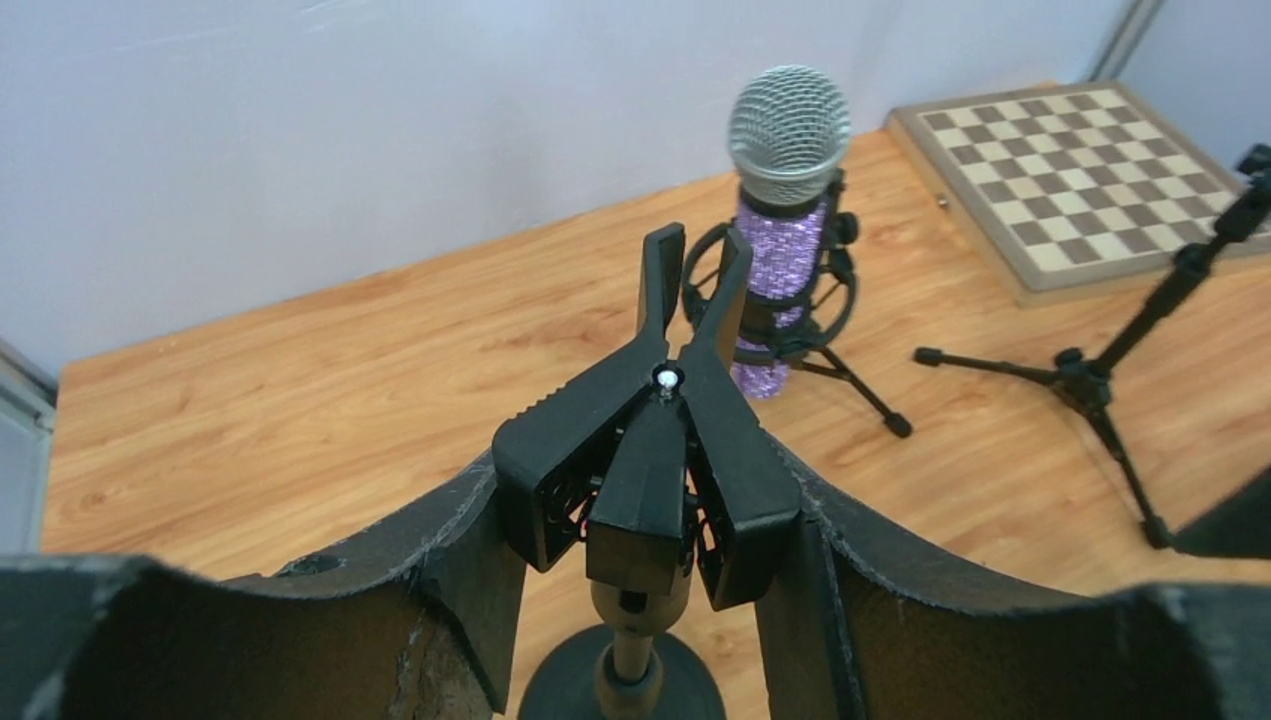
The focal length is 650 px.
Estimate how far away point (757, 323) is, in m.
0.363
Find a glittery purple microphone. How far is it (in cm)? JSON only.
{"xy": [792, 123], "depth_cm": 25.7}
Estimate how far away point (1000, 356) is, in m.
0.551
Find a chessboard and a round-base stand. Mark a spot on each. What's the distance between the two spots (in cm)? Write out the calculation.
Chessboard: pixel (1073, 186), depth ≈ 64.3 cm
Round-base stand: pixel (694, 690), depth ≈ 34.3 cm
Difference across the image ≈ 53.5 cm
Depth difference = 64.3 − 34.3 = 30.0 cm
Distance = √(difference across the image² + depth difference²) = √(53.5² + 30.0²) = 61.3 cm
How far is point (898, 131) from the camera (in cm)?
72.1
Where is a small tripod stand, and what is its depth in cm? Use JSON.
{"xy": [1078, 381], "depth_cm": 49.0}
